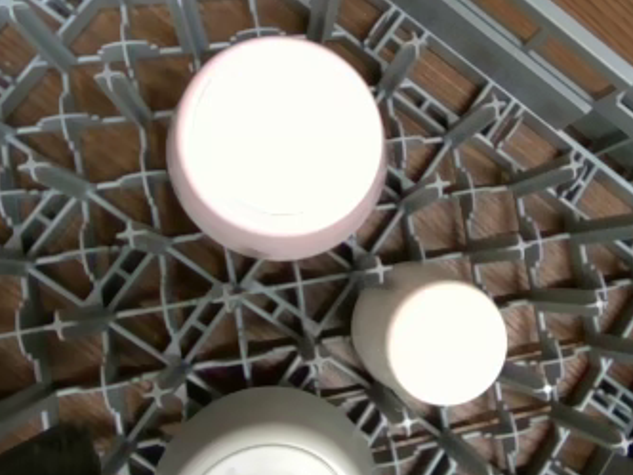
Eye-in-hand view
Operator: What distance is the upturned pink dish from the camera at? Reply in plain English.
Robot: Around 29.8 centimeters.
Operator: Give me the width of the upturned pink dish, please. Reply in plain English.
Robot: Close to 10.5 centimeters.
